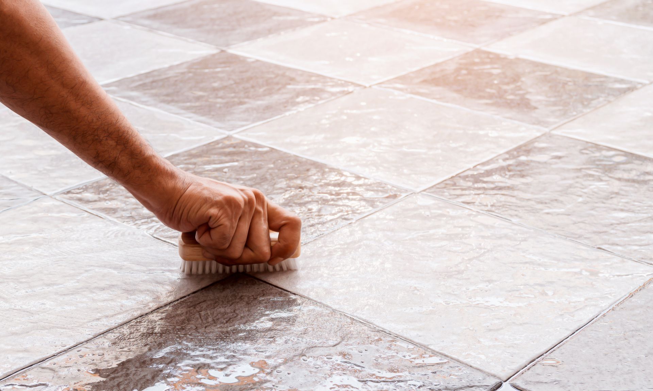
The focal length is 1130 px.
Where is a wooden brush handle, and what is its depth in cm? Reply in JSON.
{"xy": [196, 249], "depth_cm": 118.0}
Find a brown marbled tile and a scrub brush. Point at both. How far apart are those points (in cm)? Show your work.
Brown marbled tile: at (256, 171), depth ~ 143.9 cm
Scrub brush: at (215, 267), depth ~ 120.0 cm
Offset in the image plane ~ 11.1 cm
Depth offset = 143.9 - 120.0 = 23.9 cm
Distance = sqrt(offset in the image plane**2 + depth offset**2) = sqrt(11.1**2 + 23.9**2) = 26.4 cm
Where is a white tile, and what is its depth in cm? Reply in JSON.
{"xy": [392, 135], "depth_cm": 156.3}
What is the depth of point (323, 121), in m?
1.621
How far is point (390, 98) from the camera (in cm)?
171.4
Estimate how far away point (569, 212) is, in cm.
132.6
